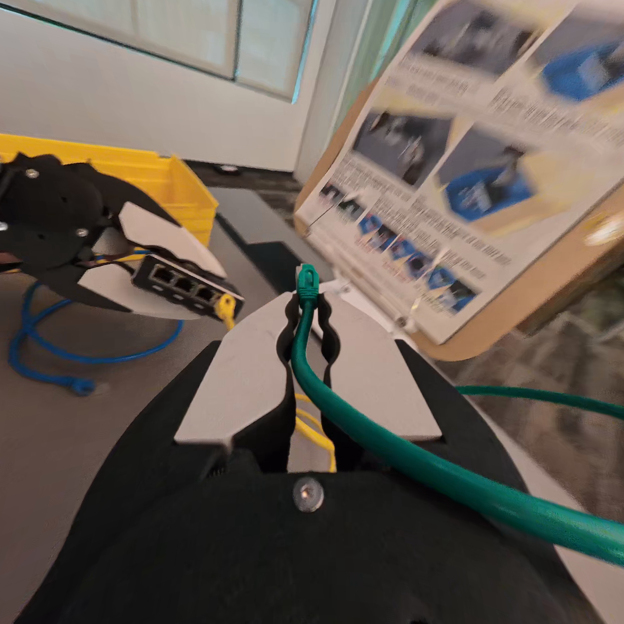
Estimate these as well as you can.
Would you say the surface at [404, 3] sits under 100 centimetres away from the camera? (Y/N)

N

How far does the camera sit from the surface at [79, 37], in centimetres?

175.1 centimetres

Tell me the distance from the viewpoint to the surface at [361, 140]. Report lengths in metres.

0.355 metres

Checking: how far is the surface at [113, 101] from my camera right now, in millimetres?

2038 millimetres

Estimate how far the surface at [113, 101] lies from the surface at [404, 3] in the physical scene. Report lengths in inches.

130.3 inches

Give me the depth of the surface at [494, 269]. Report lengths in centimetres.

26.7 centimetres

